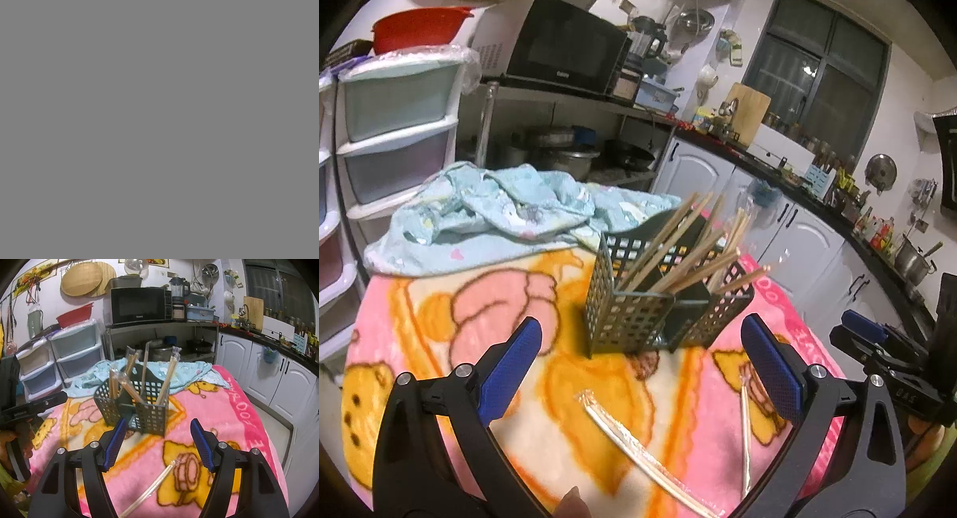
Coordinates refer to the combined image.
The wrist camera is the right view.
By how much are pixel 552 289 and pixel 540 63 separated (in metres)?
0.587

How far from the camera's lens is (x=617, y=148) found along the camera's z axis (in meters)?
1.336

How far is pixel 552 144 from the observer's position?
0.824 metres

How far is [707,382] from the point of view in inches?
10.82

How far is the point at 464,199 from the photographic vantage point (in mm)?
315

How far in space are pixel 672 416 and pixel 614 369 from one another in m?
0.085

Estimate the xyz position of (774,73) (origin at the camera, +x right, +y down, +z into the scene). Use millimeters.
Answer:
(1169, -1544, 1428)

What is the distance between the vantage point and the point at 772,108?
1.538 metres

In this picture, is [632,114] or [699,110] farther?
[699,110]

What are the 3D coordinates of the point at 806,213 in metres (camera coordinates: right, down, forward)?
(0.975, -0.235, 1.163)

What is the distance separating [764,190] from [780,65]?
1409 mm

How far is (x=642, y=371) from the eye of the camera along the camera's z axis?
0.262 m

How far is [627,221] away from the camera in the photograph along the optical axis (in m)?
0.487

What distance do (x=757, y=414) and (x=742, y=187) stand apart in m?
1.301

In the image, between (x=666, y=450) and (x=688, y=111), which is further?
(x=688, y=111)

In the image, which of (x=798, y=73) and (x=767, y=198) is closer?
(x=767, y=198)

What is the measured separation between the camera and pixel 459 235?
0.310 meters
